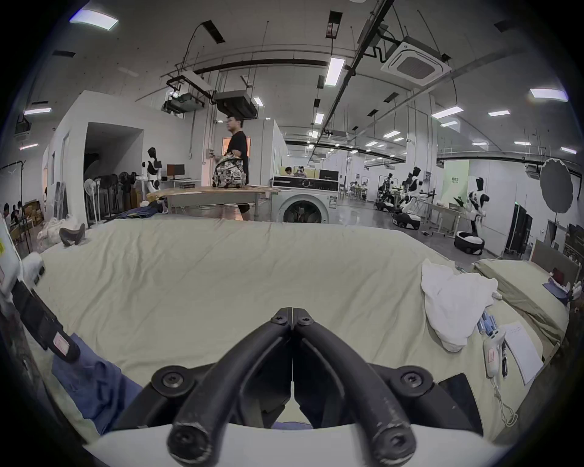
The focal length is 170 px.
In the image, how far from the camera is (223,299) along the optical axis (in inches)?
13.69

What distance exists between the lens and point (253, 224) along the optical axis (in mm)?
930

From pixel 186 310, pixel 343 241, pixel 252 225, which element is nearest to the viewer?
pixel 186 310

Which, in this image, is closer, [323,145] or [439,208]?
[439,208]

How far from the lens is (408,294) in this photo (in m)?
0.38

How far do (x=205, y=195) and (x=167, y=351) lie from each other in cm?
105.9

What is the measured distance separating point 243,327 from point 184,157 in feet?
22.40

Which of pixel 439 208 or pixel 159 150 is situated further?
pixel 159 150

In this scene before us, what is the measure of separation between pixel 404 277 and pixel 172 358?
61.5 cm

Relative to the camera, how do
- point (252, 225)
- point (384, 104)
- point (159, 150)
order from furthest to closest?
point (384, 104), point (159, 150), point (252, 225)

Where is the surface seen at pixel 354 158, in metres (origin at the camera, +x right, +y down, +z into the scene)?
(2.862, -3.452, 7.149)

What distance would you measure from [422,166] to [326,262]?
6923 millimetres

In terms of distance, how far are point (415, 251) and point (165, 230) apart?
1.21 meters

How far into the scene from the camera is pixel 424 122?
4.34 m

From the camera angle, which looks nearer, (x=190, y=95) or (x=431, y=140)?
(x=190, y=95)

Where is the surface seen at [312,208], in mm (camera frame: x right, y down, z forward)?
(194, -234, 1583)

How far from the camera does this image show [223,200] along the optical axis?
1187 mm

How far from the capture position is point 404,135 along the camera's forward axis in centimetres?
577.3

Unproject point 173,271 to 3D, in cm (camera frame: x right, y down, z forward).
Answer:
(-33.9, 10.8, 41.2)

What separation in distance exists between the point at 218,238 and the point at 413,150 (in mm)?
7193

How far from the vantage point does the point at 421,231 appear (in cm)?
356.7

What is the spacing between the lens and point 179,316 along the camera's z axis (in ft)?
0.91

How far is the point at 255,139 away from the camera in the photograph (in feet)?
18.90
